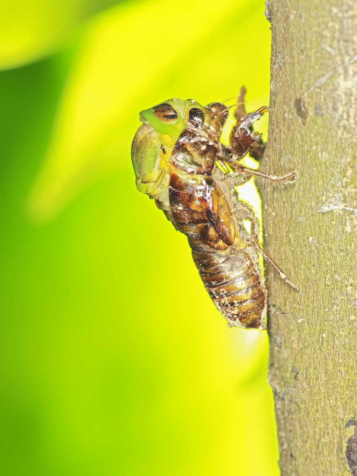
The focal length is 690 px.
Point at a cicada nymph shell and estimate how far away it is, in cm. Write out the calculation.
Position in the image: (207, 197)
Opposite edges: (173, 100), (257, 328)
Size in the image = sqrt((257 - 173)^2 + (328 - 100)^2) = 243 px
Actual size ≈ 3.0 cm
Depth = focal length * actual size / size in the image = 690 * 3.0 / 243 = 8.5 cm
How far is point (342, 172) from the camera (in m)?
0.063
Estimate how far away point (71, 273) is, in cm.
9.5
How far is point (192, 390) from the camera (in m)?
0.093
